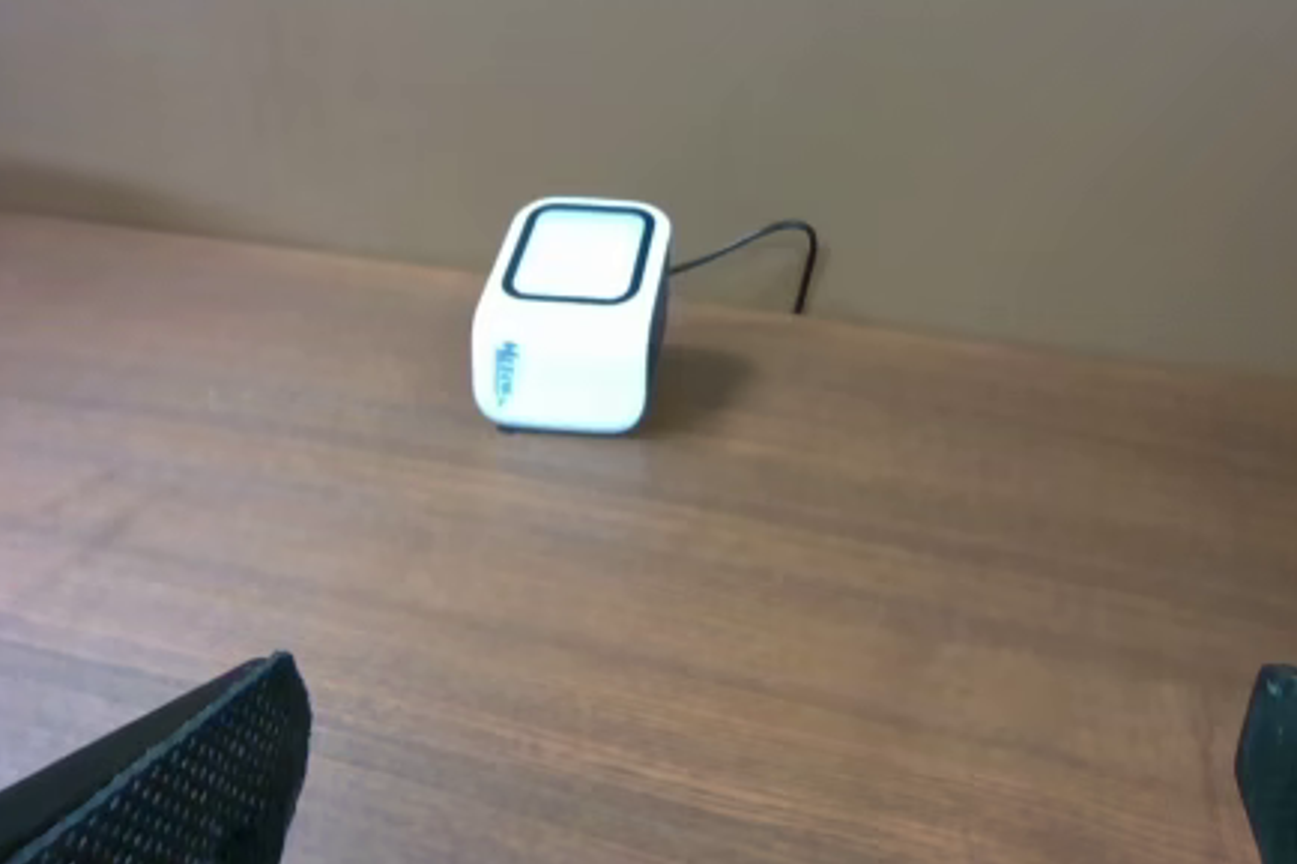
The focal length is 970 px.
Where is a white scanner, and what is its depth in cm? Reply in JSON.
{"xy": [566, 327], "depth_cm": 48.2}
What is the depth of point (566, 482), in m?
0.459
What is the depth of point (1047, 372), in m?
0.589
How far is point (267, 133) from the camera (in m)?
0.691
